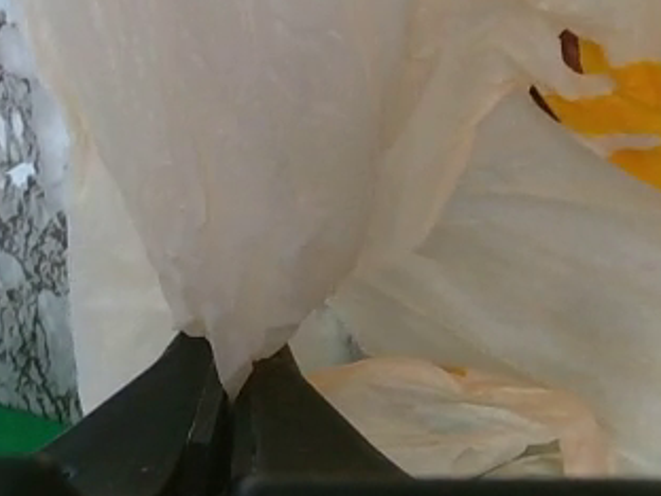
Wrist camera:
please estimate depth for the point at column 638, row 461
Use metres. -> 0.198 m
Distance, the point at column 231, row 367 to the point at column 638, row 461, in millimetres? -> 127 mm
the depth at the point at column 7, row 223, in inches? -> 8.7 in
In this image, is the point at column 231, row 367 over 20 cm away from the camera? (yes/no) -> no
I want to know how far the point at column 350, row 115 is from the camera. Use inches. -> 6.7 in
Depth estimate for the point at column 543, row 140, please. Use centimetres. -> 17.6 cm
